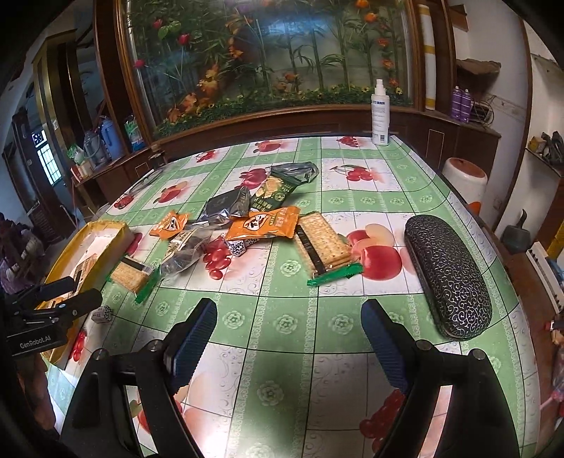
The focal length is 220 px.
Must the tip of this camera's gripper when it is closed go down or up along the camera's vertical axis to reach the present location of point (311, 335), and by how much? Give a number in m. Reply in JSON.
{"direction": "down", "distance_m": 0.046}

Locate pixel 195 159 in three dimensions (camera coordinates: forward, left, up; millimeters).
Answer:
(583, 279, 252)

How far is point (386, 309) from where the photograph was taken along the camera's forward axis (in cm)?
18.3

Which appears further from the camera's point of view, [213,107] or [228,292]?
[213,107]

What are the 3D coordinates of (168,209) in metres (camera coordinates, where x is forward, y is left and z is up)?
(0.386, 0.238, 0.066)

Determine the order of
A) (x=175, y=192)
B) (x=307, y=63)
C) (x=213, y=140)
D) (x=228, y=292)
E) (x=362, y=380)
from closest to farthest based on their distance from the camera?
1. (x=362, y=380)
2. (x=228, y=292)
3. (x=175, y=192)
4. (x=307, y=63)
5. (x=213, y=140)

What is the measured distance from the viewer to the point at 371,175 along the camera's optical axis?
36.5 cm

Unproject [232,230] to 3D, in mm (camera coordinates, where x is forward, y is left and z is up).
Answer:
(265, 68, 16)

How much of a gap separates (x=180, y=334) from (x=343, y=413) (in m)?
0.135

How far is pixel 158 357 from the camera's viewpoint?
63 mm

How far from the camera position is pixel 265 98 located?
1063mm

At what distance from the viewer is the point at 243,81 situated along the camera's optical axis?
0.990 meters

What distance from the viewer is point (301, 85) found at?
1.000 m

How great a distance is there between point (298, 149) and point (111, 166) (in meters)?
1.495

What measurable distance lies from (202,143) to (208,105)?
251 millimetres

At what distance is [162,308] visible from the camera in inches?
8.60

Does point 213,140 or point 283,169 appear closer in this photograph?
point 283,169

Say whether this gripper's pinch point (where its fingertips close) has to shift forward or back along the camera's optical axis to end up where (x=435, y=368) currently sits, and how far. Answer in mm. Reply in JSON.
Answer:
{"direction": "back", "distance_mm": 76}

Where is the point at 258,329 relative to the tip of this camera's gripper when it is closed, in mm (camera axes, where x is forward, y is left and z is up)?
(61, 28, -44)

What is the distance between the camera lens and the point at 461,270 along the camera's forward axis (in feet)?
0.488

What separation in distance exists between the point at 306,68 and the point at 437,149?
90.3 centimetres

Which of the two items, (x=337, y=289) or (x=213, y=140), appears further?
(x=213, y=140)

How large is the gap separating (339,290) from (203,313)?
0.477 ft

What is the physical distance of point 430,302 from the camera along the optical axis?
6.64 inches

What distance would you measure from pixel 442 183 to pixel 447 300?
0.707ft

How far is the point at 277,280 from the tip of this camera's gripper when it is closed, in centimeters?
10.1

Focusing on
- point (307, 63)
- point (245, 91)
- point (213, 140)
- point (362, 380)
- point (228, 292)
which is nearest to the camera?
point (362, 380)
